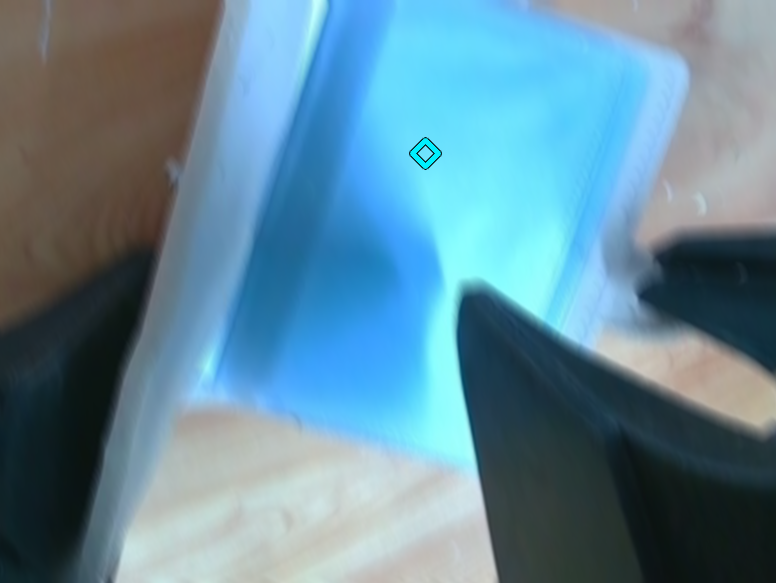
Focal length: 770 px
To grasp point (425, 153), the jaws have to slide right.
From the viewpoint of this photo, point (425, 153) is sixteen centimetres away.
